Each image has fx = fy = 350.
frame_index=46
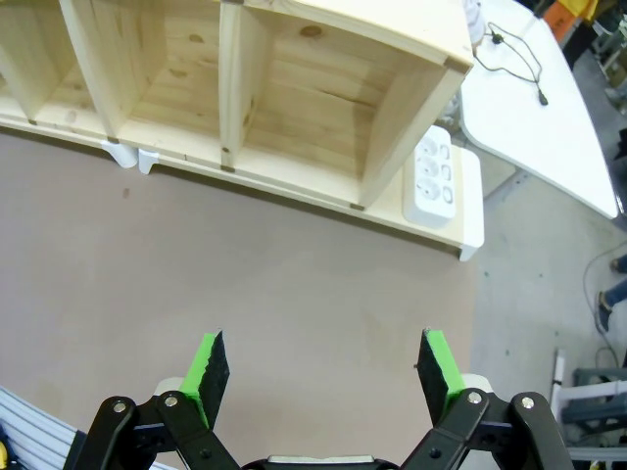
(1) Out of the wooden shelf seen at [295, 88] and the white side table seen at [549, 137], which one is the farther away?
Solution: white side table
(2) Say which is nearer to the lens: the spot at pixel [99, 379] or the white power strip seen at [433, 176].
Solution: spot at pixel [99, 379]
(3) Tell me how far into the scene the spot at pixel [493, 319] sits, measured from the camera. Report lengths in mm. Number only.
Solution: 1545
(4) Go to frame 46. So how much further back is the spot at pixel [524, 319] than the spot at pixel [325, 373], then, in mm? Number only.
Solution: 1123
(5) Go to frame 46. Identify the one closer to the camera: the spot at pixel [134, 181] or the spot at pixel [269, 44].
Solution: spot at pixel [269, 44]
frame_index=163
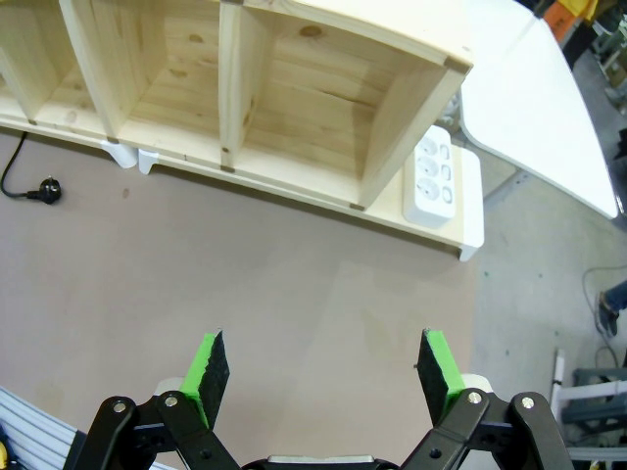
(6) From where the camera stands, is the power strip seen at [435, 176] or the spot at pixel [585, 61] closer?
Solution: power strip seen at [435, 176]
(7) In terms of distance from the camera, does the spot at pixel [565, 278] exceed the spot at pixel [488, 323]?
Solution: Yes
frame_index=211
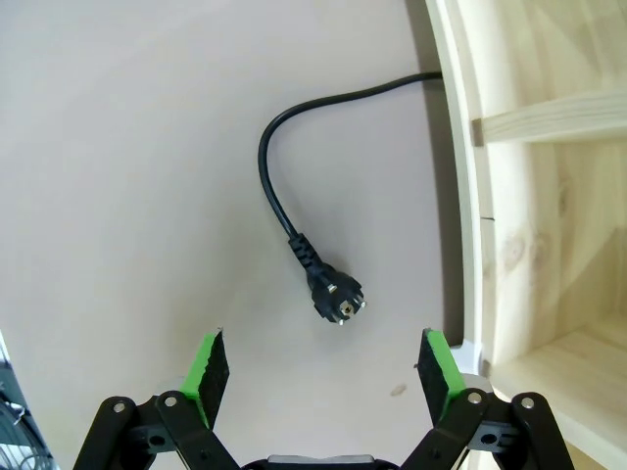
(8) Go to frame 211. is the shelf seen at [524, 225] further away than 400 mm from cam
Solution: No
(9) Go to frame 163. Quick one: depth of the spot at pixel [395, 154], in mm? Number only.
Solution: 378
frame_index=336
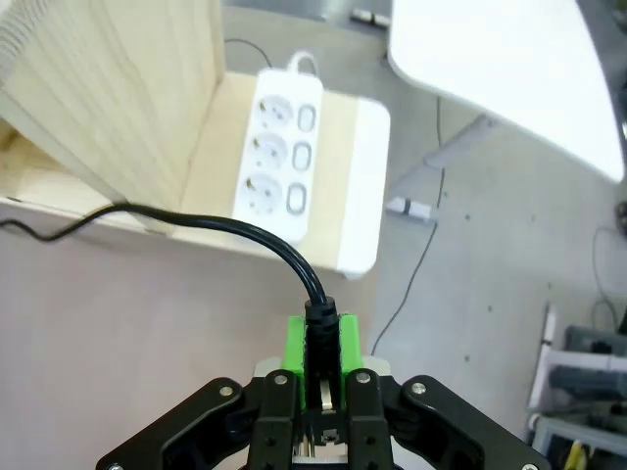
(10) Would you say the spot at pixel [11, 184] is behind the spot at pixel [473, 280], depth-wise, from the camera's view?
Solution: No
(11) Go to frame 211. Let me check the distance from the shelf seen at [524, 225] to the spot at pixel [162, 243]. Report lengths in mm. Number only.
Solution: 269
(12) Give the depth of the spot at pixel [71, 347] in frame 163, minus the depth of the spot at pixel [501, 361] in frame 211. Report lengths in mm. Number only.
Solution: 154
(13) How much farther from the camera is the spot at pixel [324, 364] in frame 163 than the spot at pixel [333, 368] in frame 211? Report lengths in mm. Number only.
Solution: 181
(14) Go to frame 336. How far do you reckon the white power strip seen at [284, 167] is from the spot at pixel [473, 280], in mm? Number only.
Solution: 1318
